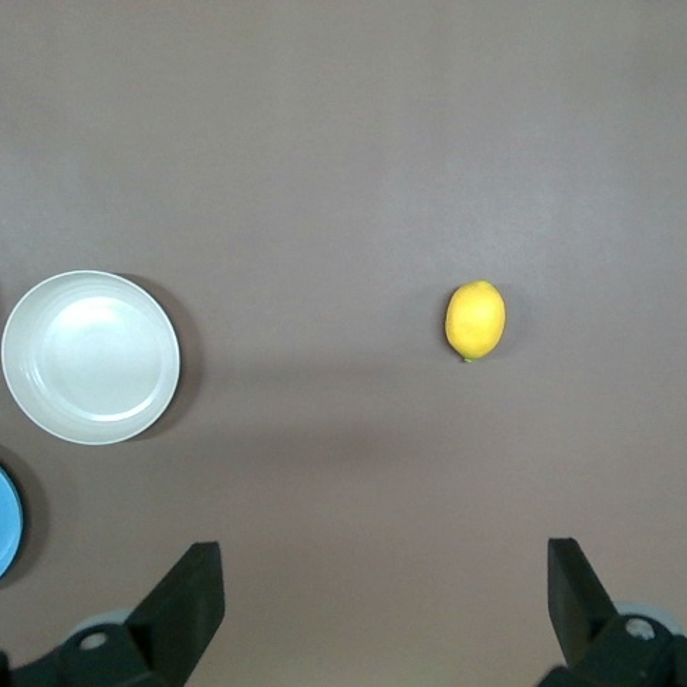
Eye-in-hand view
1. The lemon seen at x=474, y=318 is how far from the camera, in inches? Reply in plain English.
Its depth is about 23.2 inches.
2. how far should the hand go to the side and up or down to be in front of the lemon seen at x=474, y=318
Report lengths in inches. Reply in plain English.
2.8 inches to the right and 1.5 inches up to line up with the lemon seen at x=474, y=318.
